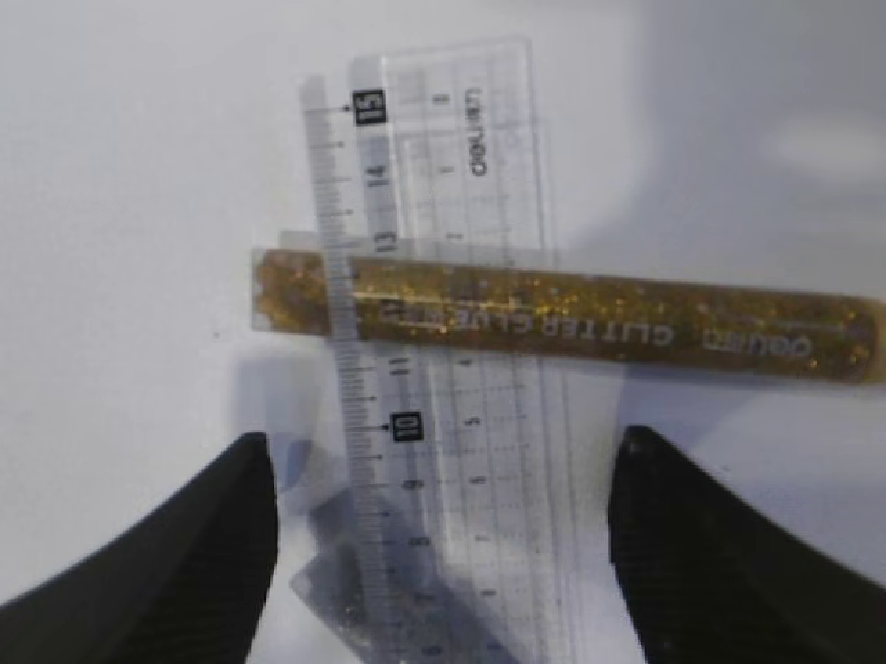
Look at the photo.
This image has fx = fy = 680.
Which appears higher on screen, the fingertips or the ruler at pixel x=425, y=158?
The ruler at pixel x=425, y=158.
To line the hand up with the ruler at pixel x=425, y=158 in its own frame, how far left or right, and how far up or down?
0.2 cm left and 5.0 cm up.
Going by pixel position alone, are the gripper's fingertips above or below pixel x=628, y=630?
Above.
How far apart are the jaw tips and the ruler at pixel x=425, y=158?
5.1 cm.
